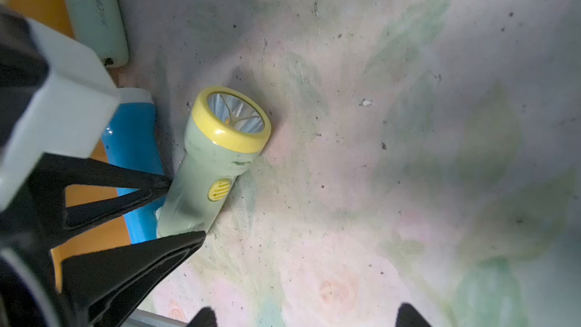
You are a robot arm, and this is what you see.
How far does the arm still need to advance before the fingertips are even with the blue flashlight at (x=135, y=145) (inches)? Leave out the unit.
5.1

State the lateral offset of the pale green flashlight at (x=222, y=153) with respect to the gripper tips. Use inches.
1.8 to the left

would 1 inch of forward travel leave the gripper short of the pale green flashlight at (x=222, y=153)
(yes/no)
yes

How much do I need to move up or down, in my own frame, to center the gripper on the pale green flashlight at (x=222, y=153) (inches)?
0.8 up

Work out how much the end effector should move sideways and vertically to point at the blue flashlight at (x=135, y=145). Use inches.
5.0 to the left; 0.1 up

